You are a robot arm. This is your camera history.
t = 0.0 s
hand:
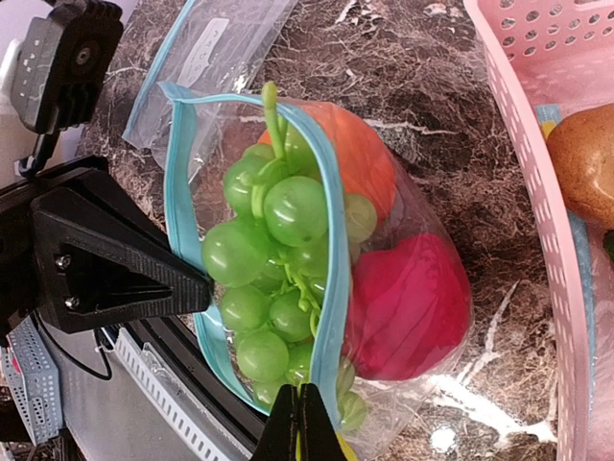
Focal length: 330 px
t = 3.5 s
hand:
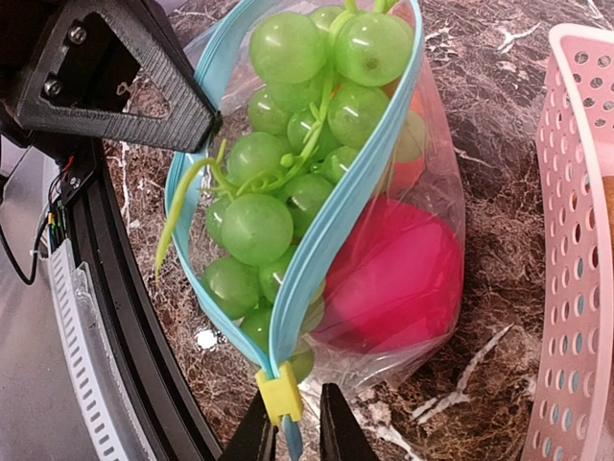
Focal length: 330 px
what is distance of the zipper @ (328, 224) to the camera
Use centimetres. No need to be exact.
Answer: Around 7 cm.
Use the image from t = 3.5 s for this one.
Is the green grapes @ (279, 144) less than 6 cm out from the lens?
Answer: no
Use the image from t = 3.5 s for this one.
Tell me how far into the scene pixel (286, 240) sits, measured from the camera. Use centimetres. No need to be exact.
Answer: Roughly 8 cm.
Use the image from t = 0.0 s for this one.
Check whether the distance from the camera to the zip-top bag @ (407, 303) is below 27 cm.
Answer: yes
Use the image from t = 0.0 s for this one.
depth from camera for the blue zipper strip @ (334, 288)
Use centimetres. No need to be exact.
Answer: 9 cm, roughly.
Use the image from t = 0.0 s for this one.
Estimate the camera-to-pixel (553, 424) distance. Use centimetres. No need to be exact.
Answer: It's roughly 13 cm from the lens.
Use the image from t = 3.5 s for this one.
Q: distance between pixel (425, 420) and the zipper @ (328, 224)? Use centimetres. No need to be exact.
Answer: roughly 14 cm
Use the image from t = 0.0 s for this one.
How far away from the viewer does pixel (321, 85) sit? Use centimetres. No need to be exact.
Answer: Its depth is about 23 cm.
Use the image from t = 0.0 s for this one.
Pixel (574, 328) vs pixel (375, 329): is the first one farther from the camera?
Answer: no
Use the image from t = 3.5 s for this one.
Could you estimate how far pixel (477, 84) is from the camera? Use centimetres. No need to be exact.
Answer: 20 cm.
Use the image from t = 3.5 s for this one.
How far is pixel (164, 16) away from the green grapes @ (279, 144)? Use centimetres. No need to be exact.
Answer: It's about 8 cm.
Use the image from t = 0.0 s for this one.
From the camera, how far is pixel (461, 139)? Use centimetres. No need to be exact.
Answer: Around 18 cm.
